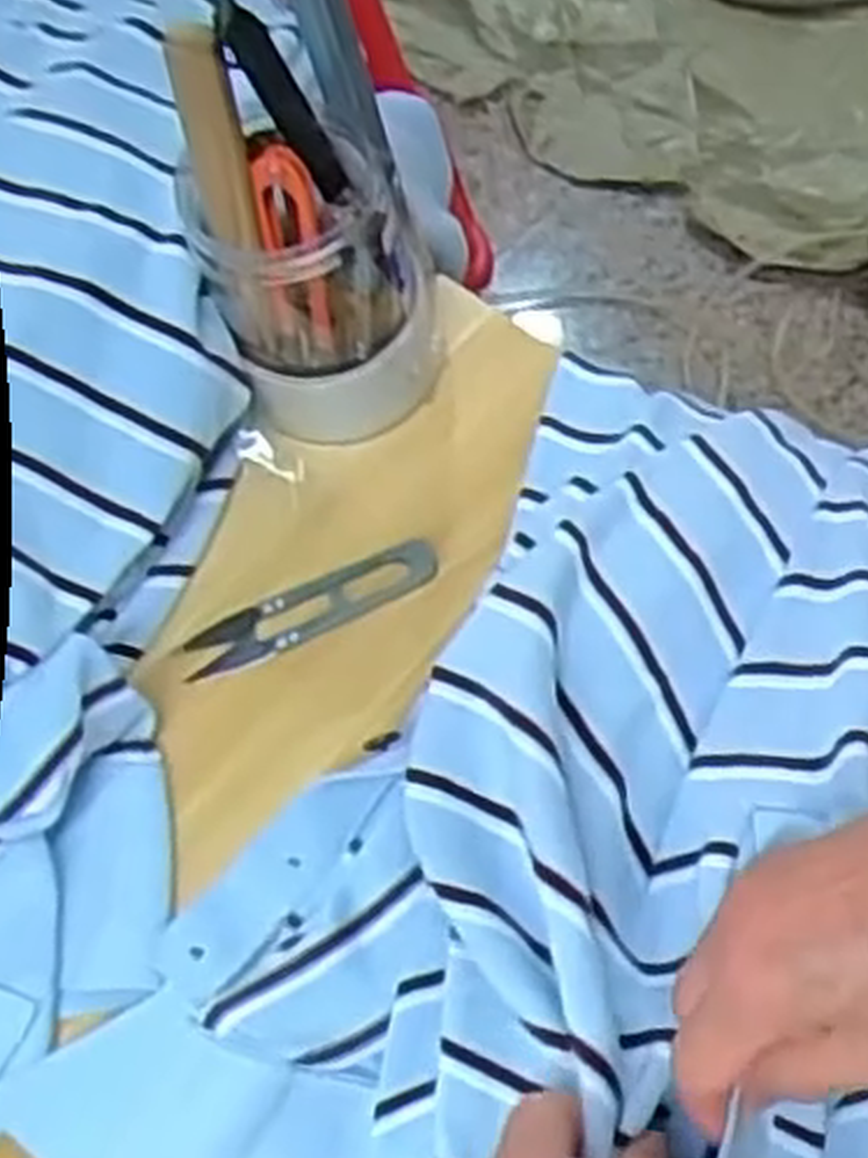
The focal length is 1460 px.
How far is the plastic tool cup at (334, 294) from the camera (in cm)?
55.1
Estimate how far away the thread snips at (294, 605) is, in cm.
56.2
